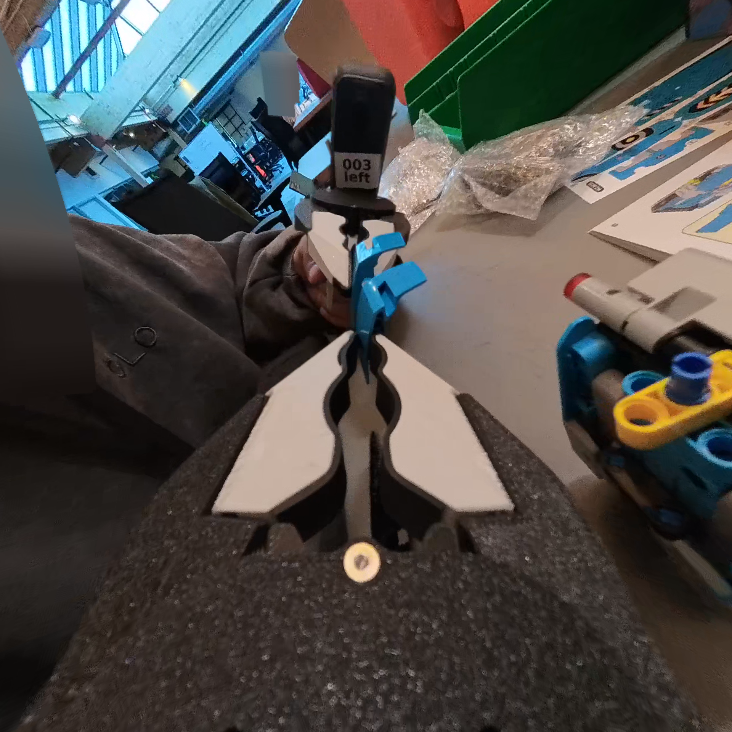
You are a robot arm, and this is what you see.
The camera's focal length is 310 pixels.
What's the camera's distance to the surface at (135,97)? 186.8 in
distance camera the surface at (416,711) 1.5 in
Is it the surface at (405,274) or the surface at (54,44) that's farther from the camera? the surface at (54,44)
Compute the depth of the surface at (453,318) in camera coordinates. 10.4 in
Say the depth of the surface at (62,92). 171.8 in
What's the depth to the surface at (507,401)? 7.6 in
How far do you reckon the surface at (416,711) is from the surface at (405,274)? 5.4 in
How far is the surface at (62,92) to the surface at (54,44)? 27.2 in
